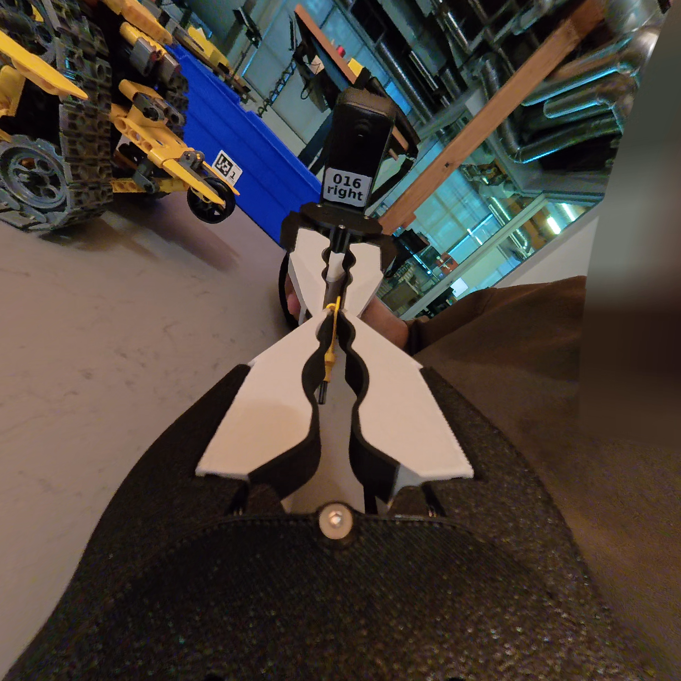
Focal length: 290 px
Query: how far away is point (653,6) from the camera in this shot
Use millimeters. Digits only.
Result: 1691
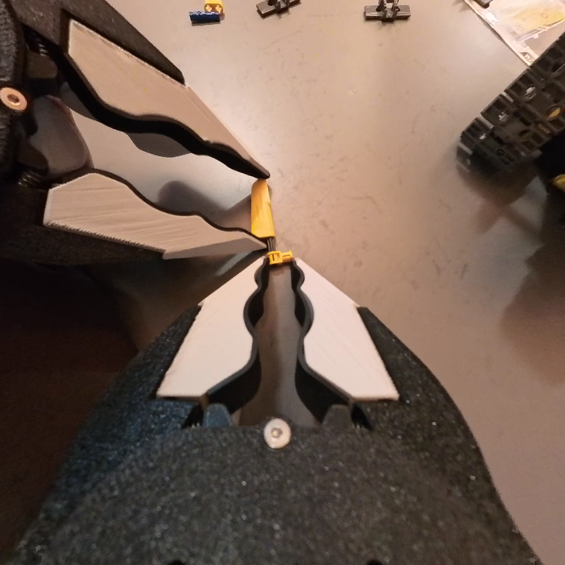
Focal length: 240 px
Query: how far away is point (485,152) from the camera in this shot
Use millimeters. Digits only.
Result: 160
